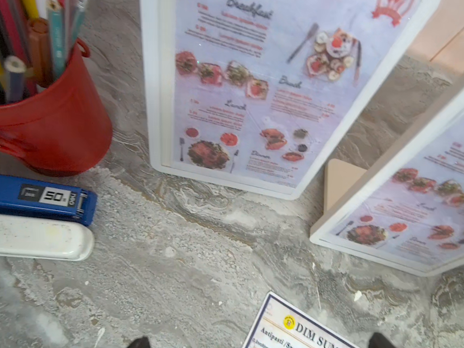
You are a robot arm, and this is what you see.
**On which side of the blue stapler at (3, 199), left or right as the camera sees it, should a brace go so it doesn't tip when the gripper pulls it sideways?
a) left
b) right**
b

**Would a gripper entering from the left border of the photo reach the blue stapler at (3, 199) sooner than one entering from the right border?
a) no
b) yes**
b

**To centre the white case at (7, 236) in the shot, which way should the camera pan, right or left?
a) left
b) right**
a

